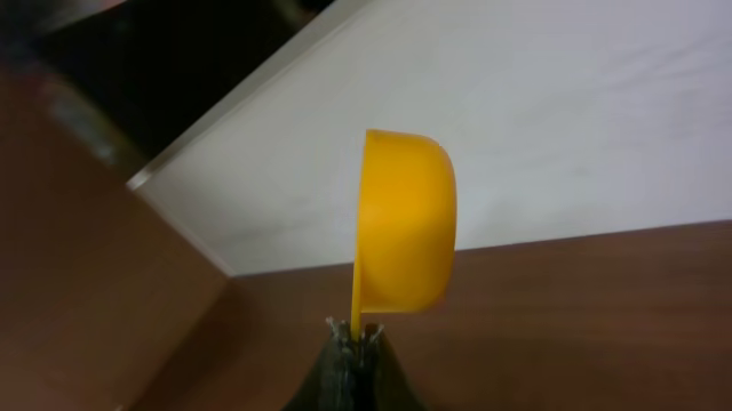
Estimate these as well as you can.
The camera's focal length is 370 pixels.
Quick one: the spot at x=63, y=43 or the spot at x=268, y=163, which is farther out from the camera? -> spot at x=63, y=43
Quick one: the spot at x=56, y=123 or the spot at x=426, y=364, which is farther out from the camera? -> spot at x=56, y=123
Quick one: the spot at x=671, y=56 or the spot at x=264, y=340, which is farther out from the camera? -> spot at x=264, y=340
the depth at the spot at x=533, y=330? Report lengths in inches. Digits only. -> 16.1
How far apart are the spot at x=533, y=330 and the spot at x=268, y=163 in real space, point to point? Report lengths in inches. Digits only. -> 19.0
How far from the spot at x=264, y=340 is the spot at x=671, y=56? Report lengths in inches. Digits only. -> 28.8
